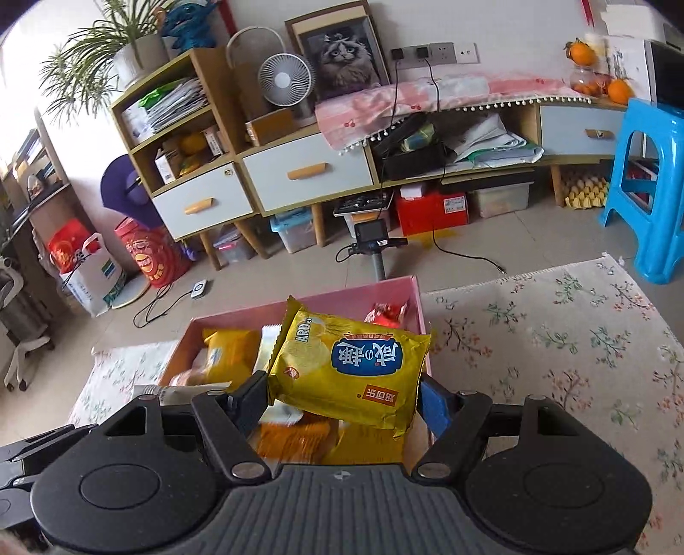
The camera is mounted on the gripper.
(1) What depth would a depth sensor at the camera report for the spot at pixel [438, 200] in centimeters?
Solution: around 92.0 cm
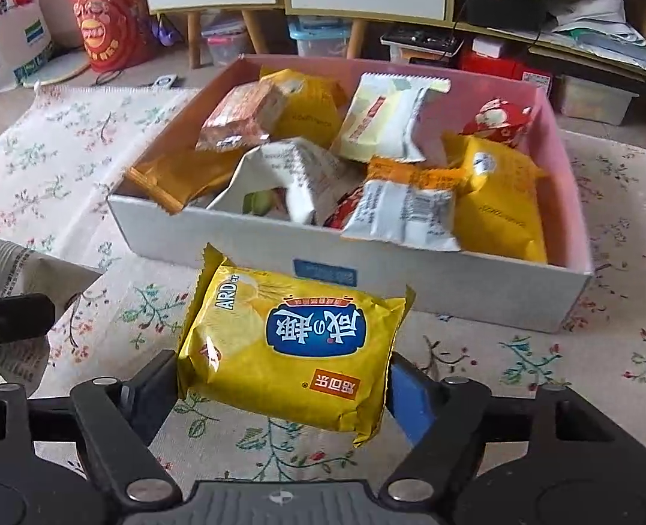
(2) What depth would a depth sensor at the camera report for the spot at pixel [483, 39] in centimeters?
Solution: around 90.1 cm
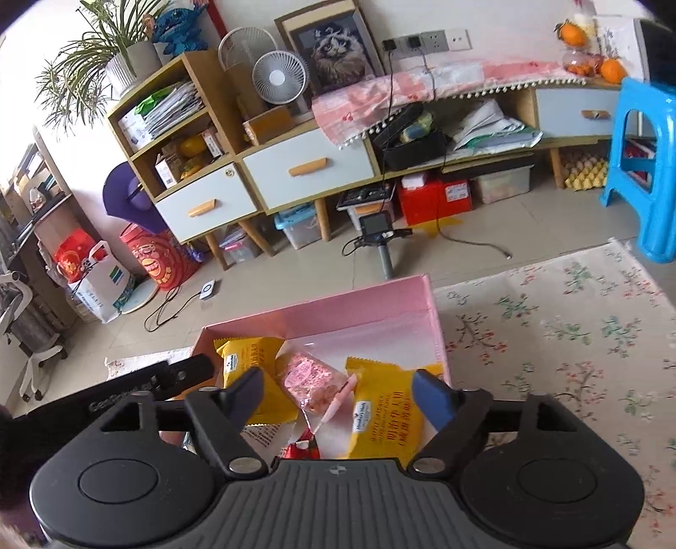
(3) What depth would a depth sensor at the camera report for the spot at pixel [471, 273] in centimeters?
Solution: around 76.6 cm
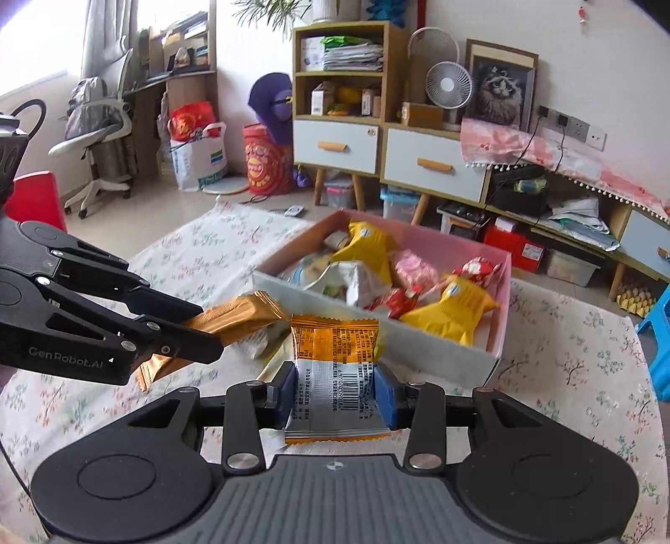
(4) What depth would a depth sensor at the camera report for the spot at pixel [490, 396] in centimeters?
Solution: around 8.3 cm
